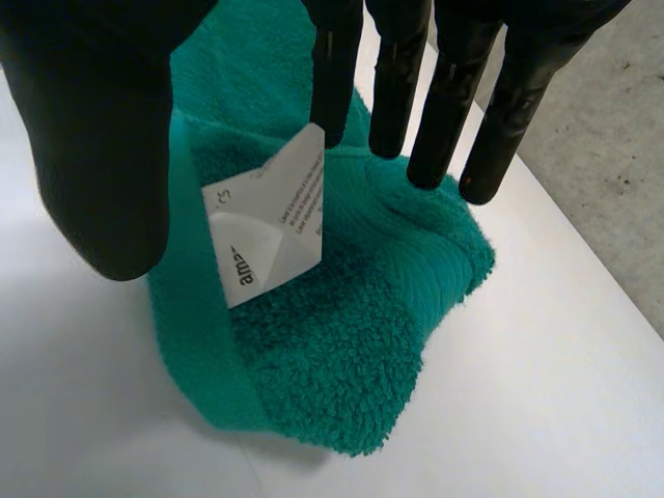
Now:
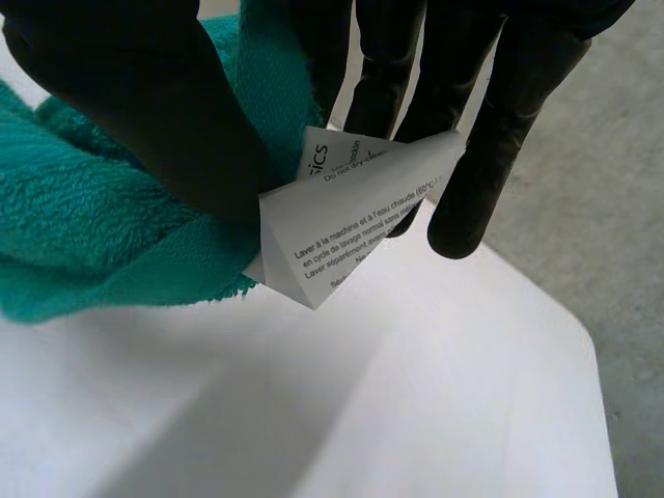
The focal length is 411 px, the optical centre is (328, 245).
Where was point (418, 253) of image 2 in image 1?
[636, 376]
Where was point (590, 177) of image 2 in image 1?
out of view
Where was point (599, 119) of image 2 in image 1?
out of view
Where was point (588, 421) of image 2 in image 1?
out of view
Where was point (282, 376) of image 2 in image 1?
out of view
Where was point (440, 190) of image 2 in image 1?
[653, 292]
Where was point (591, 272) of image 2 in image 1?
out of view
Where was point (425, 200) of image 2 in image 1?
[626, 297]
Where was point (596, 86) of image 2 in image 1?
out of view
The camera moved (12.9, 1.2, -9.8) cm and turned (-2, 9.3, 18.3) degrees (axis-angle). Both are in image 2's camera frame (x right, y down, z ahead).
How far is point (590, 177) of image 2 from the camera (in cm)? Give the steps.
In image 1: out of view, so can't triangulate
Depth by eye ≈ 54.9 cm
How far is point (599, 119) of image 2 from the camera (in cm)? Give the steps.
In image 1: out of view, so can't triangulate
Depth by eye ≈ 52.1 cm
